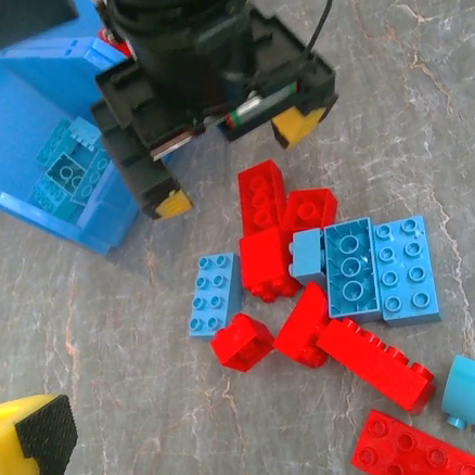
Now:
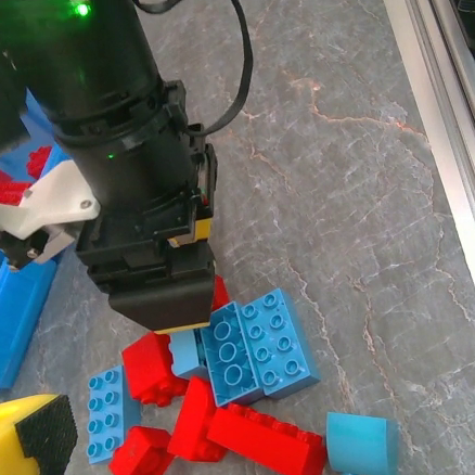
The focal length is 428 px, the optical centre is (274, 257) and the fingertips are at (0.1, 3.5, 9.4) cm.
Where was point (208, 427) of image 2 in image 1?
[319, 335]
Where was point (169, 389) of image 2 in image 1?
[280, 288]
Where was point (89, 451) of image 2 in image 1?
[191, 324]
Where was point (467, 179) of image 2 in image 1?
out of view
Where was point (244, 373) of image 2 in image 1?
[365, 292]
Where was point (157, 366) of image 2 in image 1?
[275, 262]
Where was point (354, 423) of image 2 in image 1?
out of view
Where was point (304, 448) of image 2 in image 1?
[420, 381]
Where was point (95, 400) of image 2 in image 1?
[204, 279]
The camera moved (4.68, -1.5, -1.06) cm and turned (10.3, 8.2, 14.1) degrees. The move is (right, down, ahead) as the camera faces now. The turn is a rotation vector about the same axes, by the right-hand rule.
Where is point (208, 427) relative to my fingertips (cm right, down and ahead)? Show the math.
Match in image 1: (319, 335)
Lens distortion: small
With the camera's turn undone = (319, 335) rotated by (-10.3, -8.2, -14.1) degrees = (287, 410)
Disparity in x = 287 - 208 = 79 px
Pixels from centre = 287 - 274 = 13 px
Depth = (focal length * move right - pixels from centre * move ahead) / disparity = (428 * 4.68 - 13 * (-1.06)) / 79 = (2003.04 - (-13.78)) / 79 = 2016.82 / 79 = 25.5 cm
Right of the camera = (x - centre x) * depth / focal length = (208 - 274) * 25.5 / 428 = -3.9 cm
Down from the camera = (y - centre y) * depth / focal length = (427 - 257) * 25.5 / 428 = 10.1 cm
From the fingertips = (right, down, depth) - fingertips = (-3.9, 10.1, 25.5) - (0.1, 3.5, 9.4) = (-4.0, 6.6, 16.1) cm
Between the fingers? no
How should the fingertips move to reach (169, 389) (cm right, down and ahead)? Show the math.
Match in image 1: (280, 288)
Lens distortion: small
With the camera's turn undone = (280, 288) rotated by (-10.3, -8.2, -14.1) degrees = (236, 372)
Disparity in x = 236 - 169 = 67 px
Pixels from centre = 236 - 274 = -38 px
Depth = (focal length * move right - pixels from centre * move ahead) / disparity = (428 * 4.68 - (-38) * (-1.06)) / 67 = (2003.04 - 40.28) / 67 = 1962.76 / 67 = 29.3 cm
Right of the camera = (x - centre x) * depth / focal length = (169 - 274) * 29.3 / 428 = -7.2 cm
Down from the camera = (y - centre y) * depth / focal length = (389 - 257) * 29.3 / 428 = 9.0 cm
From the fingertips = (right, down, depth) - fingertips = (-7.2, 9.0, 29.3) - (0.1, 3.5, 9.4) = (-7.3, 5.5, 19.9) cm
Between the fingers? no
